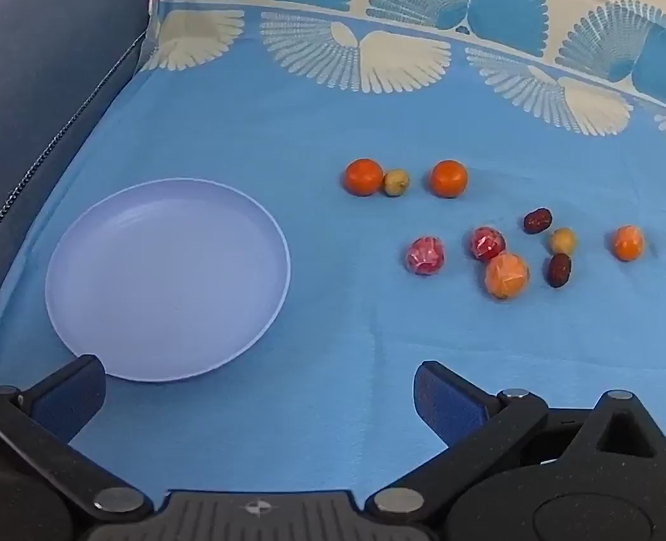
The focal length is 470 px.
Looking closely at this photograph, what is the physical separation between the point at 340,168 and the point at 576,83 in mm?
445

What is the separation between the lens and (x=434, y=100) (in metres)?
0.573

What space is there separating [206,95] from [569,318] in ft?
1.572

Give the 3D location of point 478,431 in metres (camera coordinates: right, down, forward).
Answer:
(0.027, 0.029, 0.080)

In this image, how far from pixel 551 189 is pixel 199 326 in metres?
0.401

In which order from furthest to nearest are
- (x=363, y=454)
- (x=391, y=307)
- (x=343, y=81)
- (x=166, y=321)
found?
(x=343, y=81)
(x=391, y=307)
(x=166, y=321)
(x=363, y=454)

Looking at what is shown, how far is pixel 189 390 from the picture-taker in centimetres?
32.8

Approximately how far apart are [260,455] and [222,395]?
2.10 inches

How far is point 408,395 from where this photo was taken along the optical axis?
1.132 ft

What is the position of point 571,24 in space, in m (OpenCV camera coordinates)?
(0.384, -0.366, 0.597)

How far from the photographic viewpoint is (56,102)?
0.417 metres

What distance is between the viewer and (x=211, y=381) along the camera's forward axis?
0.336 m

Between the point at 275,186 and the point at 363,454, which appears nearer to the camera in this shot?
the point at 363,454

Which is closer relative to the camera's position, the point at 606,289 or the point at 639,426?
the point at 639,426

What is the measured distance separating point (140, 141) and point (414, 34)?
0.424 meters

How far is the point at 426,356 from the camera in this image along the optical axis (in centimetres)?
36.6

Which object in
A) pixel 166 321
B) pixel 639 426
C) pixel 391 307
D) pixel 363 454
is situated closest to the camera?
pixel 639 426

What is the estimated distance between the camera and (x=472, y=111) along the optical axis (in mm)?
565

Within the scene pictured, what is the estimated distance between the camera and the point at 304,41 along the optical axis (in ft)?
2.030

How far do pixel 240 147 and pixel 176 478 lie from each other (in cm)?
34.4

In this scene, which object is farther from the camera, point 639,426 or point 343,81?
point 343,81

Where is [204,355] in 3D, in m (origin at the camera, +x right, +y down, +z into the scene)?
(-0.094, 0.064, 0.340)

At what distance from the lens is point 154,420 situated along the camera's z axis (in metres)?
0.311
